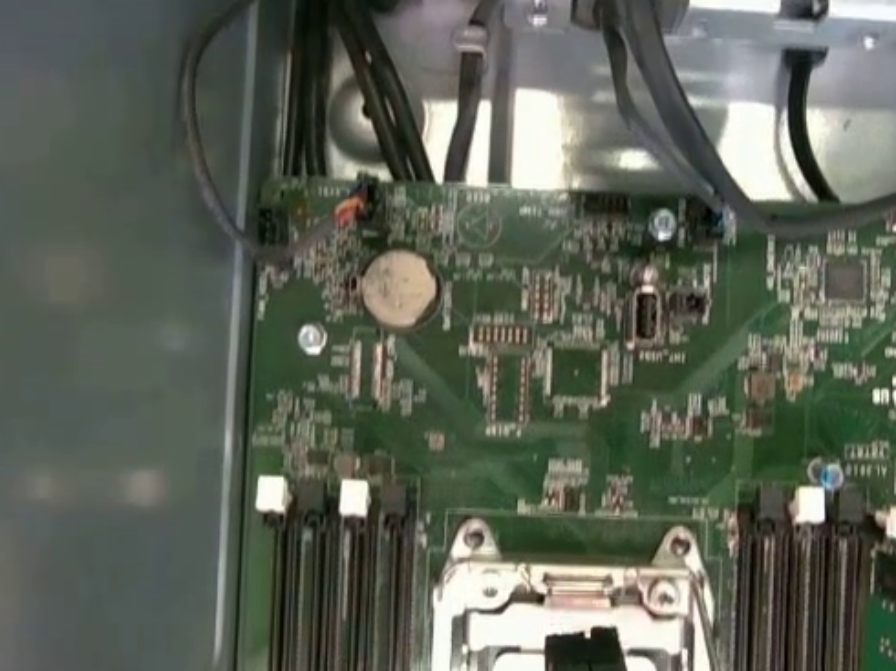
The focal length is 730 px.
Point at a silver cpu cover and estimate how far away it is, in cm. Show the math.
Position in the image: (496, 606)
Edges: (434, 625), (710, 627)
Apparent span = √((710 - 434)² + (627 - 625)²) = 276 px
True span ≈ 7.4 cm
Depth = focal length × true span / apparent span = 730 × 7.4 / 276 = 19.6 cm
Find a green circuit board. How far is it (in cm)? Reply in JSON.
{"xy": [602, 386], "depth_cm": 19.9}
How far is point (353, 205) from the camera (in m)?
0.178
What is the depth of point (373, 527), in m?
0.193
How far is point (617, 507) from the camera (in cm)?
19.8
